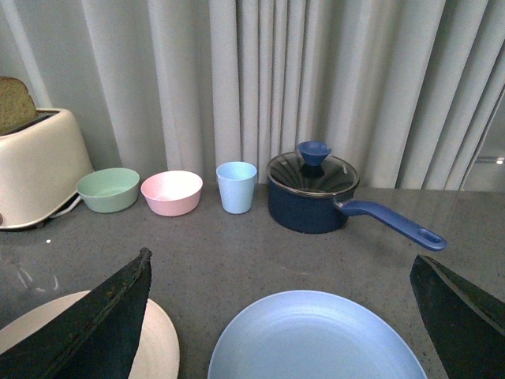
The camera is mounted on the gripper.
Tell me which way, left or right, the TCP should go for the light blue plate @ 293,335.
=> Right.
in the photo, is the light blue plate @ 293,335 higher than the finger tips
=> Nope.
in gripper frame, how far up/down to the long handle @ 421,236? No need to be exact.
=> 0.18m down.
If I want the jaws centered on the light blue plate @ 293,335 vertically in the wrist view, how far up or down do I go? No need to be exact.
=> 0.26m down.
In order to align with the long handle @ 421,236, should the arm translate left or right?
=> Right.
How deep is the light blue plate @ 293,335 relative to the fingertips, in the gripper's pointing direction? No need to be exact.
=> Around 0.16m.
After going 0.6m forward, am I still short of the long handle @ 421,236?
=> Nope.
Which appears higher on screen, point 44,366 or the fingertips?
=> The fingertips.
